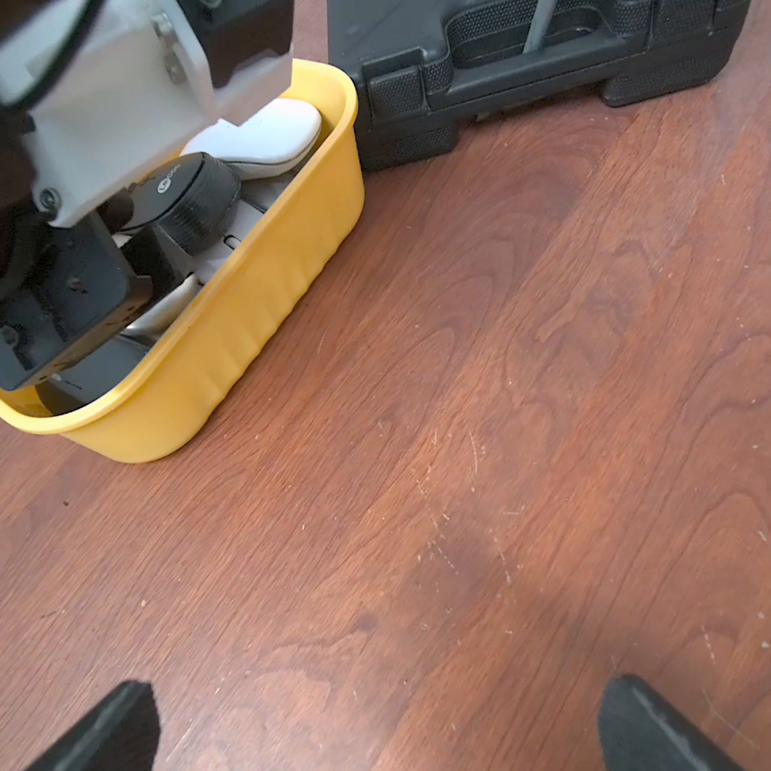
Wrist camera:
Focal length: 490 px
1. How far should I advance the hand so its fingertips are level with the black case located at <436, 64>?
27.3 cm
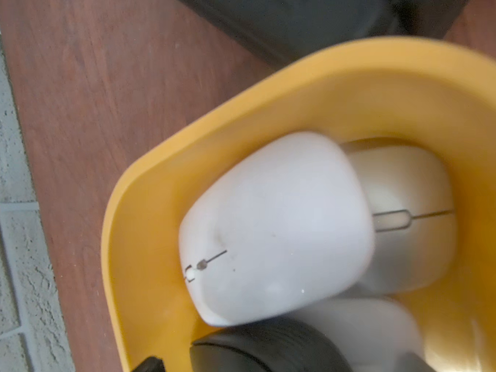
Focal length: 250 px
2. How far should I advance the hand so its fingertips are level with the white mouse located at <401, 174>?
3.1 cm
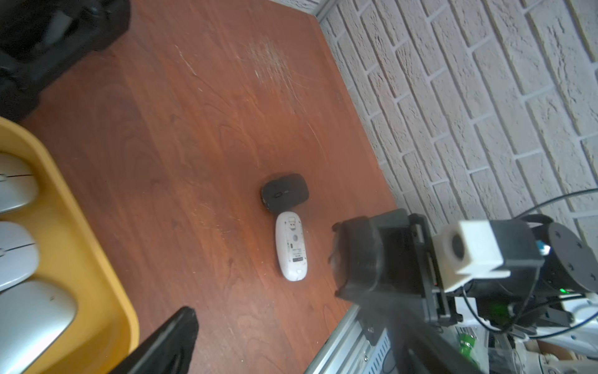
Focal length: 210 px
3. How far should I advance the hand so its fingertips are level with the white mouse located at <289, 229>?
24.0 cm
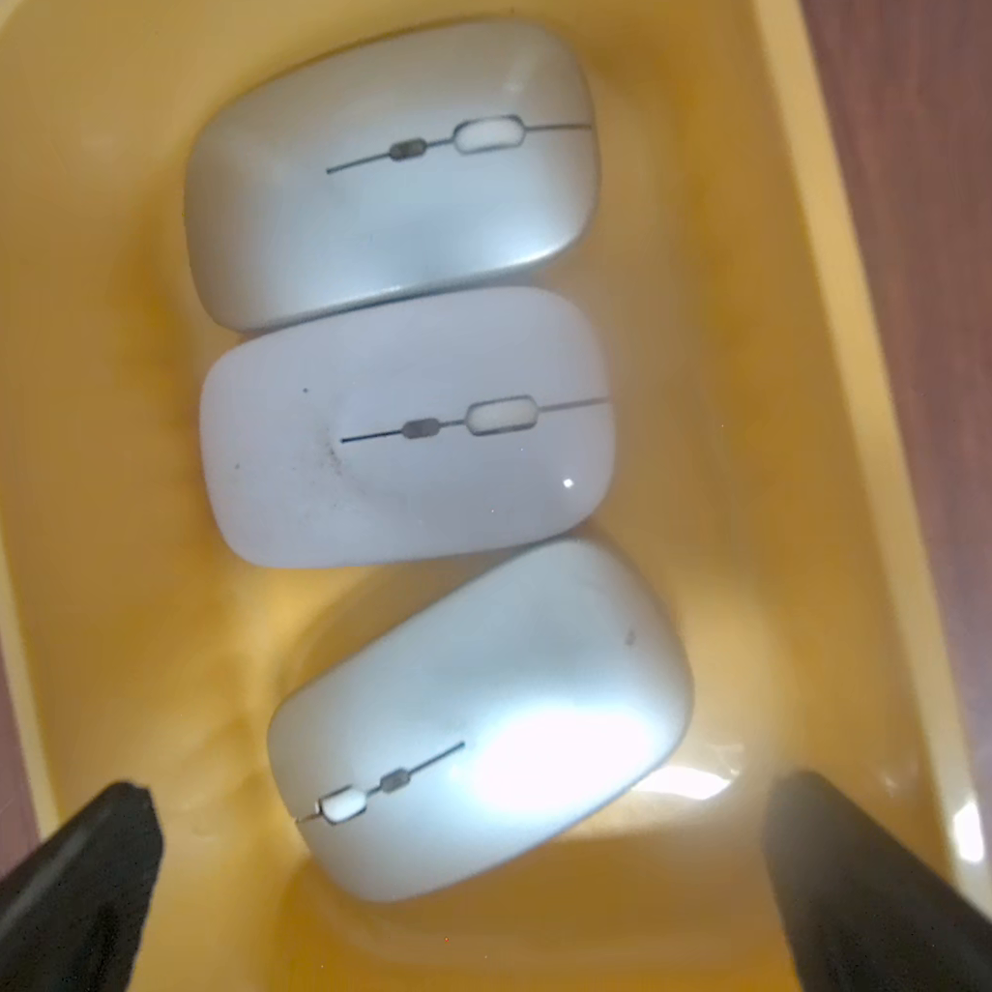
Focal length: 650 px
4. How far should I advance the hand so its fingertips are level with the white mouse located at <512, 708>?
4.1 cm
